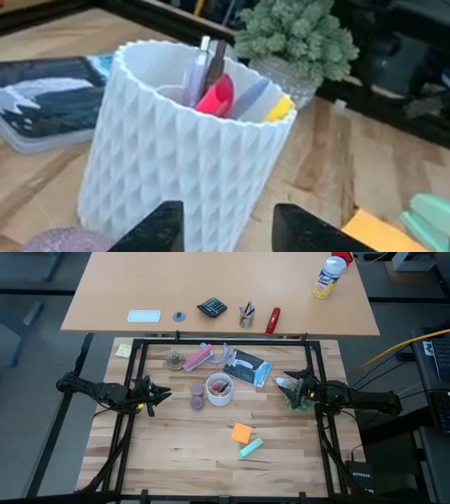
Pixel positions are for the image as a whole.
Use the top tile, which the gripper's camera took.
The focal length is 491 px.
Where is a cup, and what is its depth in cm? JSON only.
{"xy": [192, 151], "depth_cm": 26.2}
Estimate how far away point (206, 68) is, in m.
0.306
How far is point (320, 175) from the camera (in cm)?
50.7
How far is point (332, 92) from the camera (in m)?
0.719
